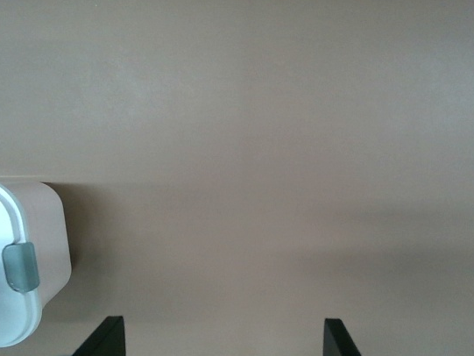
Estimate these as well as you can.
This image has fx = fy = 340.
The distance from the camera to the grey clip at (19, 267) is 43.8 cm.
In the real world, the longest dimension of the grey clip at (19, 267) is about 6.8 cm.
